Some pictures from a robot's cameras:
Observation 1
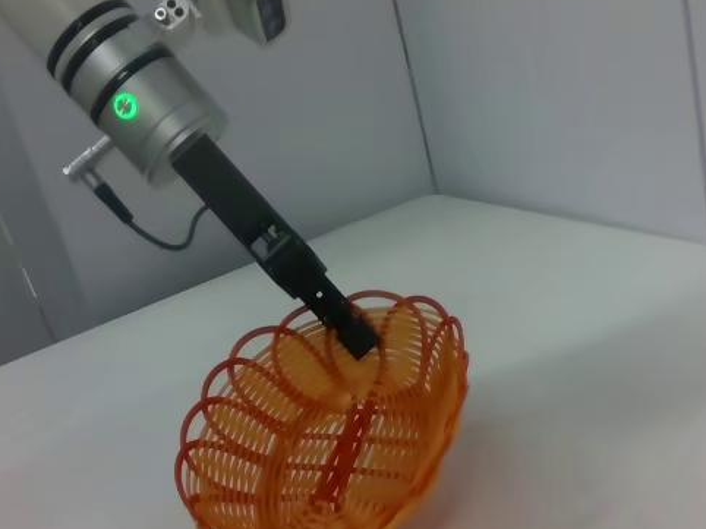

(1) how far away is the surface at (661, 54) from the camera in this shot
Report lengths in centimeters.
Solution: Its depth is about 60.9 cm.
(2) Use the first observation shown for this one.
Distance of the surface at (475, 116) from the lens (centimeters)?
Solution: Its depth is about 84.7 cm.
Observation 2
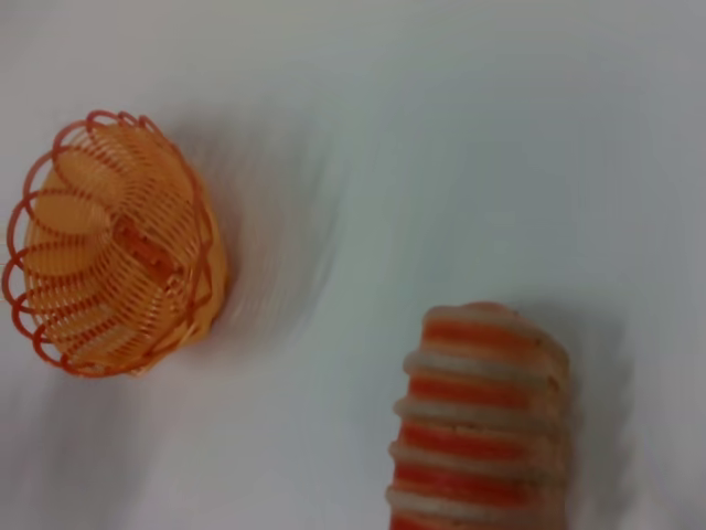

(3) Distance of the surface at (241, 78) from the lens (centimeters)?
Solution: I'd estimate 40.9 cm.
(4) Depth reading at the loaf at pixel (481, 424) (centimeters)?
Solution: It's 22.2 cm away.
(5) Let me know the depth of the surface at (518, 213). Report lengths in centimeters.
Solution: Looks like 27.9 cm.
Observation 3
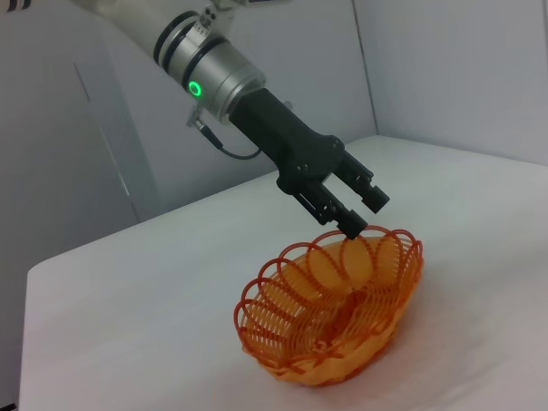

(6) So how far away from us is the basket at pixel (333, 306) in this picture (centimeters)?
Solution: About 46.2 cm from the camera.
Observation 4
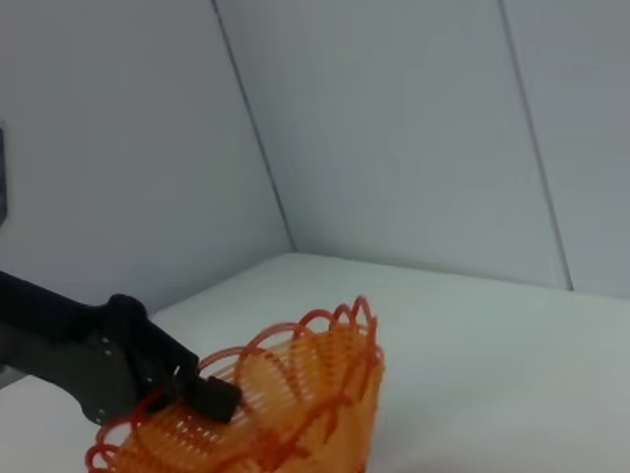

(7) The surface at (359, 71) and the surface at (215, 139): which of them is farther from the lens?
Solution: The surface at (215, 139).
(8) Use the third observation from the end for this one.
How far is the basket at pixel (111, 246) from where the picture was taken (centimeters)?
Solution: Roughly 40.7 cm from the viewpoint.
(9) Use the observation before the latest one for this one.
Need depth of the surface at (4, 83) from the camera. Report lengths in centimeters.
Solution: I'd say 106.2 cm.
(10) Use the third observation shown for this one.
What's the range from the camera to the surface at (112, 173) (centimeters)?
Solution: Close to 118.0 cm.
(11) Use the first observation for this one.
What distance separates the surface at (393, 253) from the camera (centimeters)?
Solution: Estimated at 81.8 cm.
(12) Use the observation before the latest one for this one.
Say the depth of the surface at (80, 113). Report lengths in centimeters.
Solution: It's 112.3 cm away.
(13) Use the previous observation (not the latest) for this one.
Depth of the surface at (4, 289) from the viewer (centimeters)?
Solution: Roughly 117.3 cm from the viewpoint.
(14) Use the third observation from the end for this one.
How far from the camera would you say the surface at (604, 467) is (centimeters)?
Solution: Estimated at 23.4 cm.
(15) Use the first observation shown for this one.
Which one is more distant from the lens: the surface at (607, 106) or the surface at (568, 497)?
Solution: That would be the surface at (607, 106).
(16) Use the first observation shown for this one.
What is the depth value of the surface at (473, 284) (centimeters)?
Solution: Roughly 69.0 cm.
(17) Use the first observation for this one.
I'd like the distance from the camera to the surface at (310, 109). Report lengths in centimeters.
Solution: Maybe 90.8 cm.
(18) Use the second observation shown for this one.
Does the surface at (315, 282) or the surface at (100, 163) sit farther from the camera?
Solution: It would be the surface at (100, 163).
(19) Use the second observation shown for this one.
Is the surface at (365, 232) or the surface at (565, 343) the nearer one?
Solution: The surface at (565, 343), I think.
